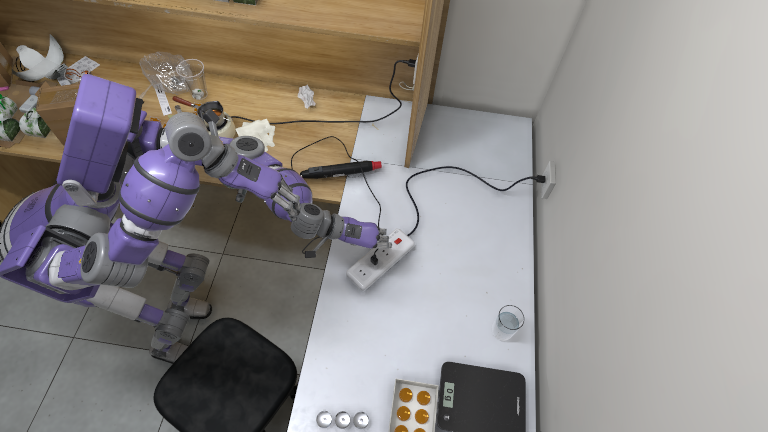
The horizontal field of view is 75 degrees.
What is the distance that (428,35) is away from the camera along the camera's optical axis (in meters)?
1.234

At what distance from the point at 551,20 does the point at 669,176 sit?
85.0 cm

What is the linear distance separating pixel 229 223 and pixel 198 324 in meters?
0.507

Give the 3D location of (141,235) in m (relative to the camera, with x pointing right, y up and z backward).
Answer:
(-0.421, -0.034, -0.865)

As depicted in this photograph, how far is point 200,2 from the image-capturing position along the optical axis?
1.400 m

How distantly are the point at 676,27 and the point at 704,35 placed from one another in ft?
0.348

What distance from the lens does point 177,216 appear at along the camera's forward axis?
86.4 cm

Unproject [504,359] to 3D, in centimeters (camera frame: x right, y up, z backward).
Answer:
(32.3, -38.5, -133.8)

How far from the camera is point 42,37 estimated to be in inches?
72.29

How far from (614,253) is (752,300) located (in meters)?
0.401

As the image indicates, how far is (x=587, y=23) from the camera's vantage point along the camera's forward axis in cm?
138.8

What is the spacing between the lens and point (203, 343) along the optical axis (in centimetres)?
164.1

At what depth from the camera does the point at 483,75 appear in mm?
1707

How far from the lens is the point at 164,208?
0.835m

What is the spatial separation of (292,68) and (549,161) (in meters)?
0.944

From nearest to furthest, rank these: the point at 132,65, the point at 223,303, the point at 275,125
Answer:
the point at 275,125, the point at 132,65, the point at 223,303

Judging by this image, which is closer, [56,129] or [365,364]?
[365,364]

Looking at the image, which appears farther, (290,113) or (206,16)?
(290,113)

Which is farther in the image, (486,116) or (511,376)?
(486,116)

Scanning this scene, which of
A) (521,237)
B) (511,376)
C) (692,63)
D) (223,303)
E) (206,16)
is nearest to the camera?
(692,63)

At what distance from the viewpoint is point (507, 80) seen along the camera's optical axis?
5.609 feet

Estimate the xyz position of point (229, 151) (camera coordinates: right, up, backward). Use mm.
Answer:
(-272, 113, -877)

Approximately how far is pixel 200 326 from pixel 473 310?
1.274 m
